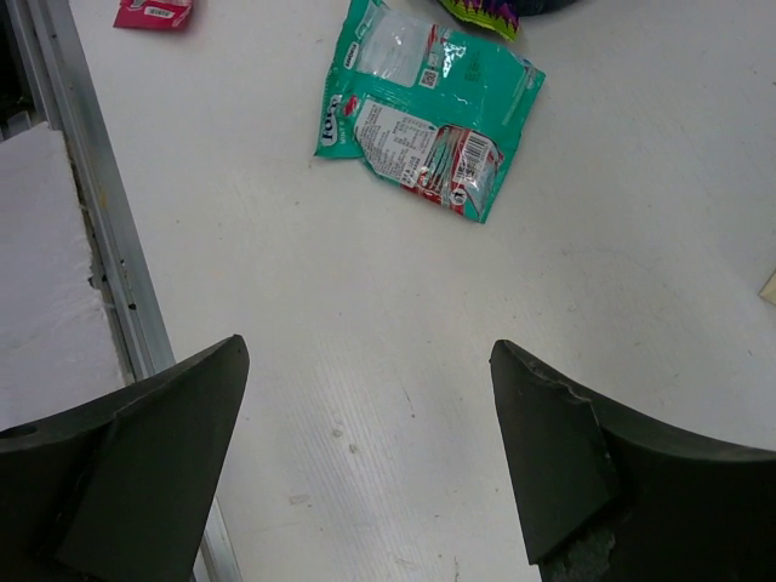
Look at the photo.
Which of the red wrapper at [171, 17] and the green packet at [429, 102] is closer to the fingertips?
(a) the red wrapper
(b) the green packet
(b)
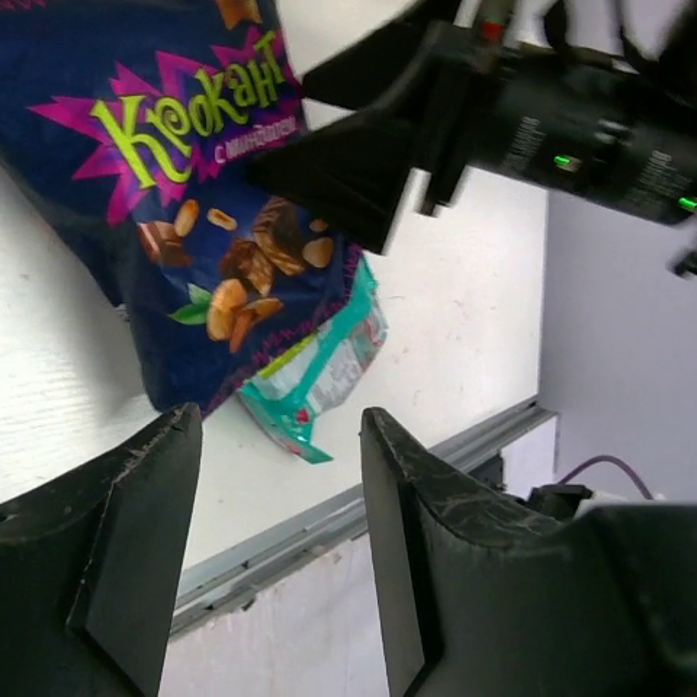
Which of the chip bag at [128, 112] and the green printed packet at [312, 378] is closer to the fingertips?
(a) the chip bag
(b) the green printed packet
(a)
